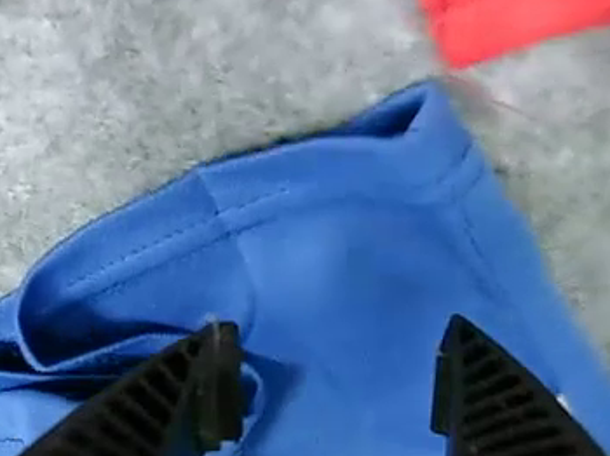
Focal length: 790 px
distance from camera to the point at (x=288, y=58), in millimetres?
130 mm.
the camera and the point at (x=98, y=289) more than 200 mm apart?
Nope
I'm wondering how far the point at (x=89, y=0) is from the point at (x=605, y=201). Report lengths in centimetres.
I get 9.5 cm.
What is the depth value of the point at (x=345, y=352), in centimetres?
It's roughly 16.6 cm from the lens.
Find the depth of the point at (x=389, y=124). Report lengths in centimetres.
About 13.5 cm.
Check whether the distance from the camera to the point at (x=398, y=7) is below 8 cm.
Nope
